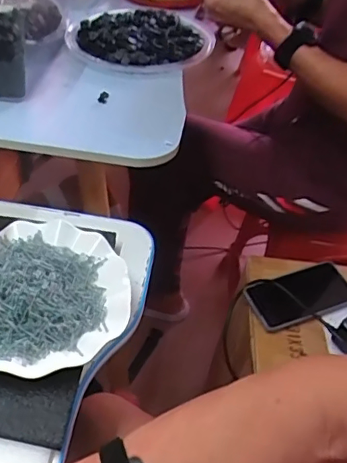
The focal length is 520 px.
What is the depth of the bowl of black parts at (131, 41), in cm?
85.2
